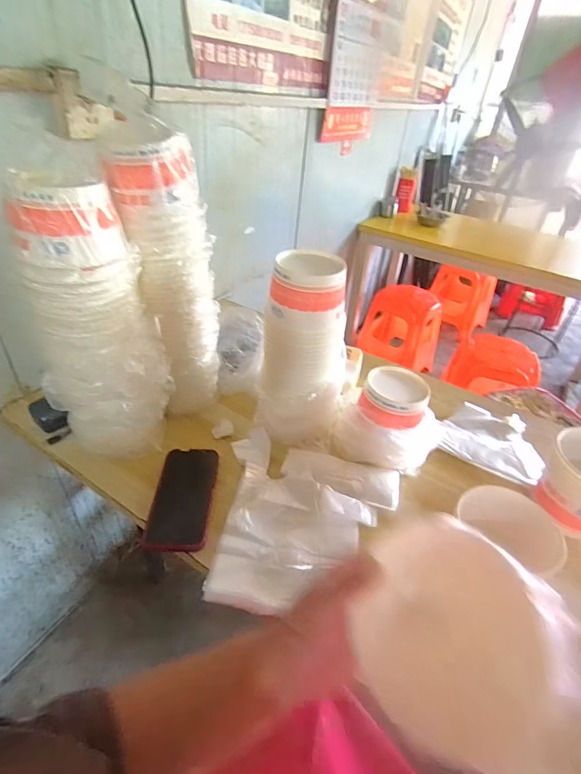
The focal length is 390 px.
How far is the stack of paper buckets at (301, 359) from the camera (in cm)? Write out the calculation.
Edge pixels: (311, 250), (294, 445)
True size ≈ 29.2 cm
Size in pixels = √((311 - 294)² + (445 - 250)²) = 196 px
Distance from the camera = focal length · true size / size in pixels = 390 · 29.2 / 196 = 58.1 cm
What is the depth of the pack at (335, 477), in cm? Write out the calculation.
Edge pixels: (282, 464), (399, 493)
True size ≈ 18.4 cm
Size in pixels = √((399 - 282)² + (493 - 464)²) = 121 px
Distance from the camera = focal length · true size / size in pixels = 390 · 18.4 / 121 = 59.3 cm
